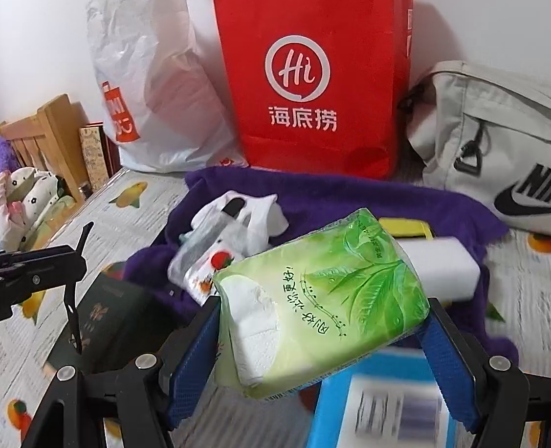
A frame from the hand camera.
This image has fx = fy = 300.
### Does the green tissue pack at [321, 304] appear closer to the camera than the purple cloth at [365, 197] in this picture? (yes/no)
yes

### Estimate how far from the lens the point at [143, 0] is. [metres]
roughly 0.282 metres

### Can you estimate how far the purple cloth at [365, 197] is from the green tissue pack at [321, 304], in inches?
roughly 10.3 inches

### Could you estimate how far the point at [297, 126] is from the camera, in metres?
roughly 0.374 metres

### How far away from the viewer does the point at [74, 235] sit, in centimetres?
roughly 41.1 centimetres

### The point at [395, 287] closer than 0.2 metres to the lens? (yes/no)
yes

